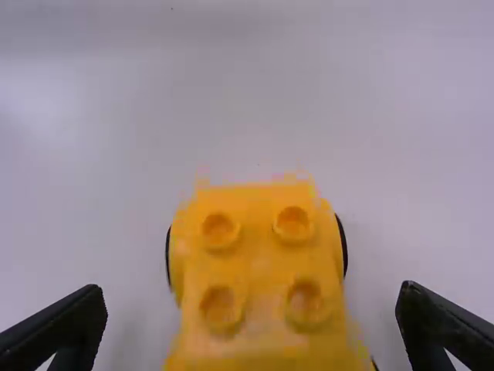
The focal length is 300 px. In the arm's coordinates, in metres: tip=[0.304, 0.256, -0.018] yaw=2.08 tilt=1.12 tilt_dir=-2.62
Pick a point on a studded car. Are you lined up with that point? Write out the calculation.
Studded car: pixel (258, 270)
Going straight down, the gripper lands at: (250, 300)
Gap right in the picture ≈ 0.003 m
Gap up in the picture ≈ -0.003 m
Picture right, in the arm's axes = (cos(yaw), sin(yaw)) = (cos(2.08), sin(2.08)) = (-0.487, 0.873)
Picture up, in the arm's axes = (-sin(yaw), cos(yaw)) = (-0.873, -0.487)
Move = gap right × picture right + gap up × picture up = 0.003 × (-0.487, 0.873) + (-0.003) × (-0.873, -0.487) = (0.001, 0.004) m
Target = tip + move = (0.304, 0.256) + (0.001, 0.004) = (0.305, 0.260) m
Length of the move = √(0.001² + 0.004²) = 0.004 m
Lined up (within 0.02 m)? 0.004 < 0.02, so yes
